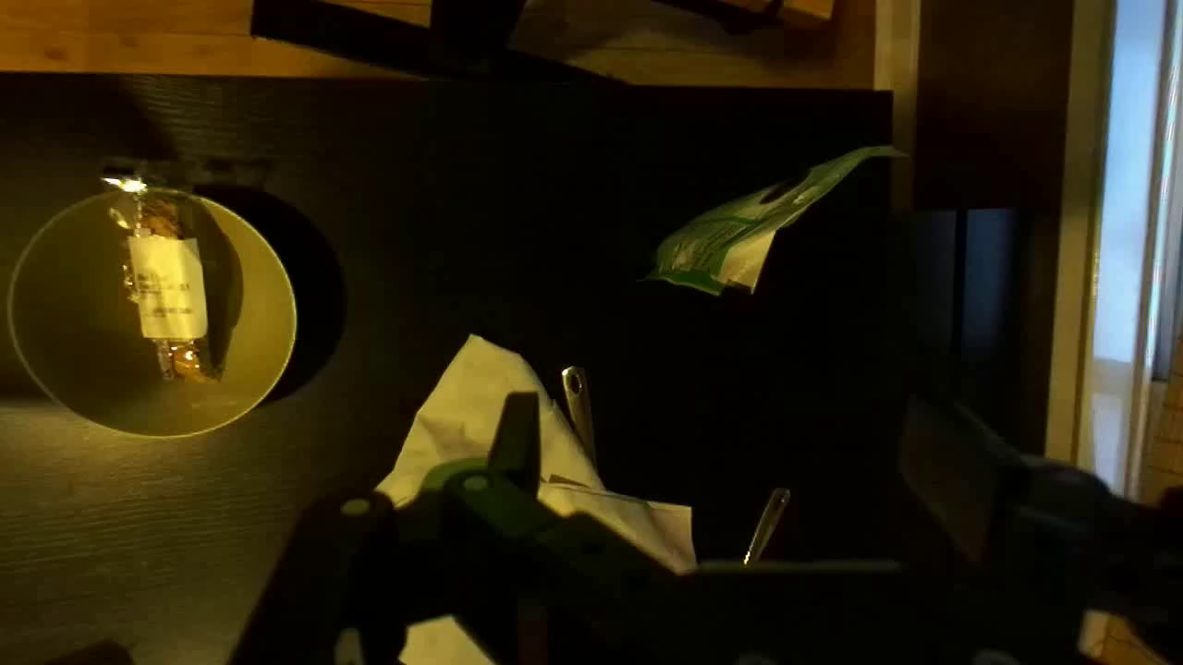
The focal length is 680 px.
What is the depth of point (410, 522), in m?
0.114
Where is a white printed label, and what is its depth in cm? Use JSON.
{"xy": [166, 259], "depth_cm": 43.3}
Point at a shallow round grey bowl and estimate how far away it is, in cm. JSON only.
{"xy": [88, 356], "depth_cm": 45.6}
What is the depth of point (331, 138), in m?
0.514
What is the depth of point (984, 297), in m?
1.094
